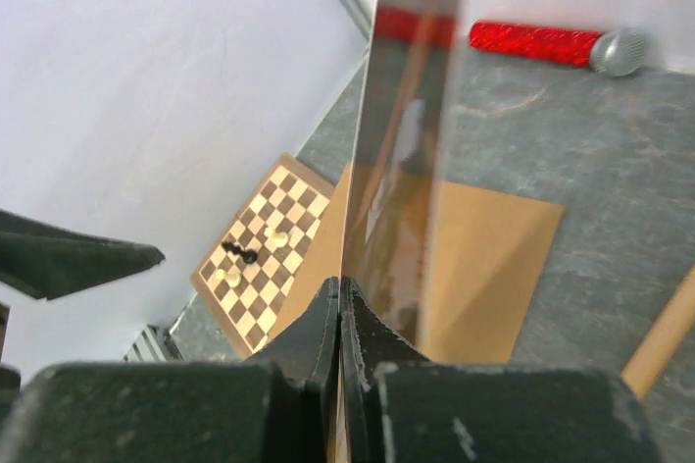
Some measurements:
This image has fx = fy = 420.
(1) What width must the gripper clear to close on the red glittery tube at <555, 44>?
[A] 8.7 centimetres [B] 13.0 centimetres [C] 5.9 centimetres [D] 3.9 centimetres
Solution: [D] 3.9 centimetres
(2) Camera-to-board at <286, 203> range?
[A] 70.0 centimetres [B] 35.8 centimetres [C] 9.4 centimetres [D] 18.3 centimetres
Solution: [A] 70.0 centimetres
